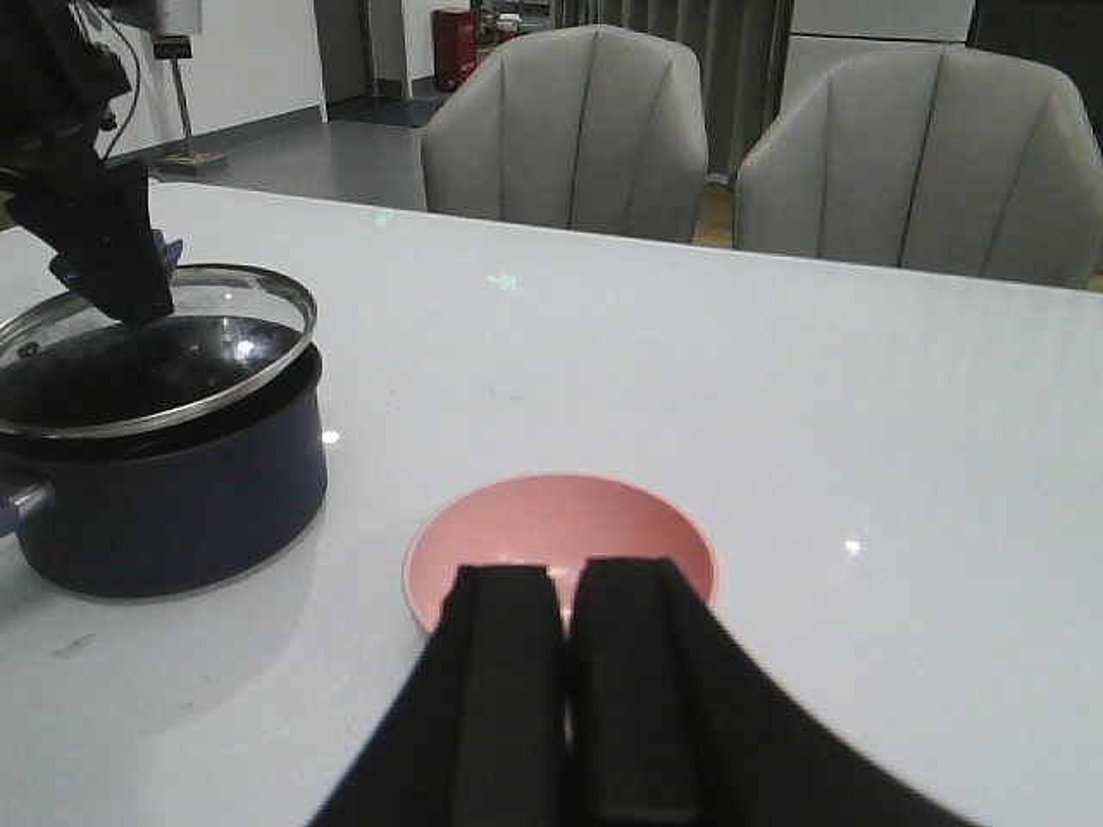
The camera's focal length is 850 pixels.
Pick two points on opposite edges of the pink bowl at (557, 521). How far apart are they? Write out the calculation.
True span ~ 13.4 cm
Edges: (407, 556), (705, 538)
Apparent span = sqrt((705 - 407)**2 + (556 - 538)**2) = 299 px
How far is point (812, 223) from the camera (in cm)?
127.7
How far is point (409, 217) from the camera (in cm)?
101.4
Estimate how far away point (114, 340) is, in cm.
44.9
